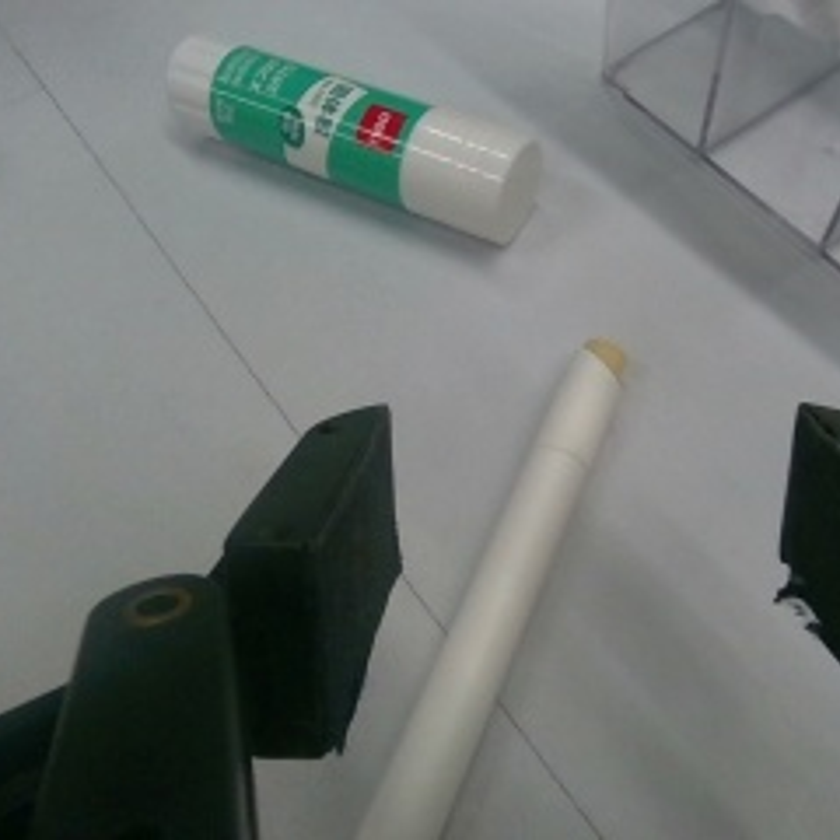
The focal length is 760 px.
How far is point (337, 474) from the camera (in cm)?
8.2
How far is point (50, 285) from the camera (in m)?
0.188
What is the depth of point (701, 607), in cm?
14.8
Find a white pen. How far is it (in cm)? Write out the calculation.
Pixel: (512, 579)
Endpoints: (471, 583), (531, 610)
Size in the image = sqrt((531 - 471)**2 + (610 - 583)**2) = 66 px
True size ~ 1.2 cm
Depth = focal length * true size / size in the image = 760 * 1.2 / 66 = 13.8 cm
